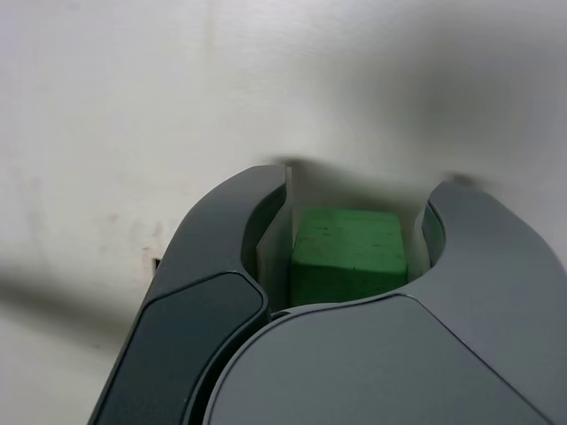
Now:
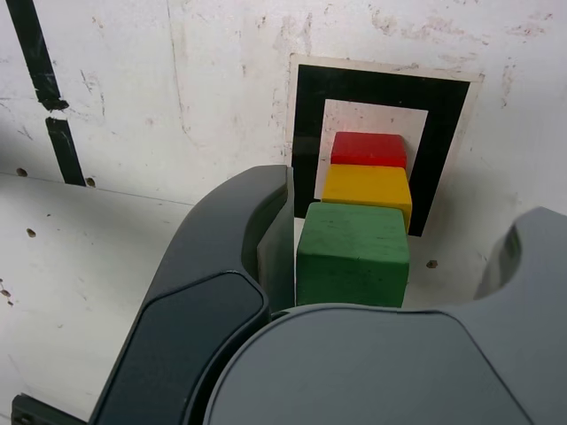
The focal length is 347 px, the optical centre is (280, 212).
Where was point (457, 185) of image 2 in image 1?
hidden
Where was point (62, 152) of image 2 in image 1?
out of view
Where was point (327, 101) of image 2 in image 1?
hidden
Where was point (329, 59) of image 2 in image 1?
hidden
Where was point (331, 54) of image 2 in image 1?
hidden
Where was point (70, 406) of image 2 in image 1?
out of view
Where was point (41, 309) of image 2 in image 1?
out of view
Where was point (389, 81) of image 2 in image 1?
hidden
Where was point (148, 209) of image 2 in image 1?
[29, 333]
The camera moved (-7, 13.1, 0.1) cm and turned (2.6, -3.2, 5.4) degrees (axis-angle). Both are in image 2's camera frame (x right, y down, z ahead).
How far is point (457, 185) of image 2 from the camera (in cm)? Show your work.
Same point in image 1: hidden, so can't triangulate
Depth by eye ≈ 21.9 cm
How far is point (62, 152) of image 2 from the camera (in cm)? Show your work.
Same point in image 1: out of view, so can't triangulate
Depth by eye ≈ 27.1 cm
